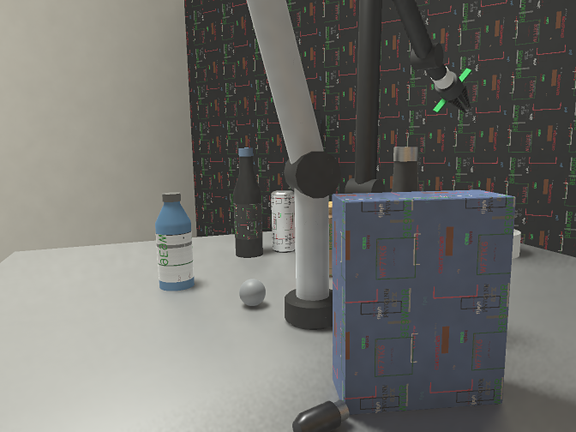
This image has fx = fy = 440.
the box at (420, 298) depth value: 0.373 m
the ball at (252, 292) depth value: 0.631 m
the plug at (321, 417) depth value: 0.351 m
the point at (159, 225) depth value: 0.711 m
